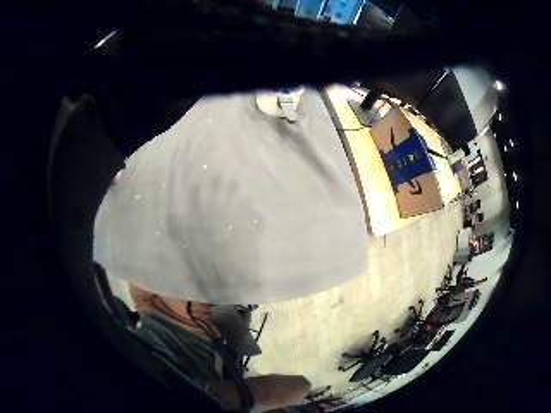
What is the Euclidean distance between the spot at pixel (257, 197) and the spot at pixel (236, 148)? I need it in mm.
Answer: 122 mm
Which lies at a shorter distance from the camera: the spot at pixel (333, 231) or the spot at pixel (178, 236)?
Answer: the spot at pixel (178, 236)
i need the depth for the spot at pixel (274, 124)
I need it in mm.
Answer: 331 mm
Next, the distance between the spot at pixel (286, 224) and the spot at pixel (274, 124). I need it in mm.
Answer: 253 mm
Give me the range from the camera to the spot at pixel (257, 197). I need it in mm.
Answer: 257 mm
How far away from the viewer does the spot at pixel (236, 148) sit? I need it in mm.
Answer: 286 mm
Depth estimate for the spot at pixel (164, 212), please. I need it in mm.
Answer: 212 mm
